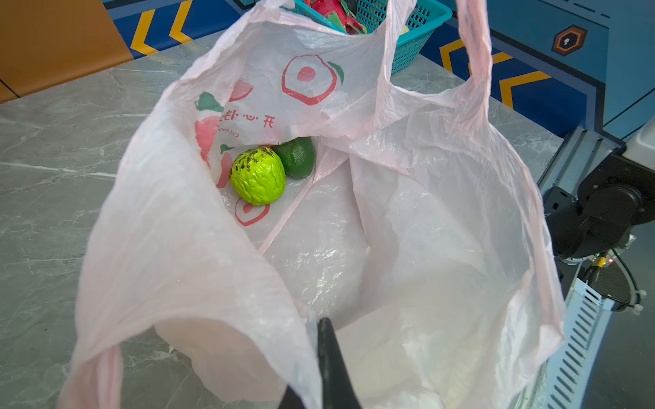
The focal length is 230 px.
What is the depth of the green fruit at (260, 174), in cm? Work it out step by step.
True size: about 6.6 cm
Edge pixels: (235, 188), (282, 164)
Apparent size = sqrt((282 - 235)^2 + (188 - 164)^2) = 53 px
Depth = focal length * true size / apparent size = 230 * 6.6 / 53 = 28.6 cm
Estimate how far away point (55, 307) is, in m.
0.26
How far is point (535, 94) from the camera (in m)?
0.51
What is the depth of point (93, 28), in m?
0.43
